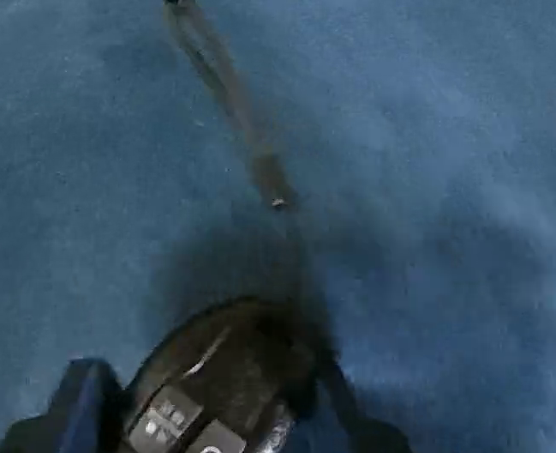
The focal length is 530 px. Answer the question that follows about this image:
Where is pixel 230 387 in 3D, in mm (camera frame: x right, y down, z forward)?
(-9, 33, 105)

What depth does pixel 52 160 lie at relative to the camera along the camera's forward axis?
0.134 m

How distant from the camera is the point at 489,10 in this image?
14.0 cm

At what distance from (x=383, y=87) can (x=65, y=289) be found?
0.097 metres

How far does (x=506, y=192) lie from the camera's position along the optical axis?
0.402 ft

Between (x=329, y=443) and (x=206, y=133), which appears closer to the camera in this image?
(x=329, y=443)

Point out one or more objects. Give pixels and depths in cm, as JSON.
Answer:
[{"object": "key fob", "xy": [196, 443], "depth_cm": 10.1}]

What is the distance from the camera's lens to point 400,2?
0.143 metres

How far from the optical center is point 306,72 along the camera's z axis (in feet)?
0.448

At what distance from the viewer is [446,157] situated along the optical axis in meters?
0.126

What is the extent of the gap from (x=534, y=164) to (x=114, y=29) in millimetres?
124

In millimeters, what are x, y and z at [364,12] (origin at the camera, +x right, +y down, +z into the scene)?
(26, -61, 142)

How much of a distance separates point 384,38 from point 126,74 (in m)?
0.073

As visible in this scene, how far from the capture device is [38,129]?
0.452ft

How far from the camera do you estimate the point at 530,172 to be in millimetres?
124

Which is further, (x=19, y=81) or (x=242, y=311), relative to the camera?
(x=19, y=81)

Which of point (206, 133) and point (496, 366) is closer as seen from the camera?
point (496, 366)

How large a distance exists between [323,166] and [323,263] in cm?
2.4
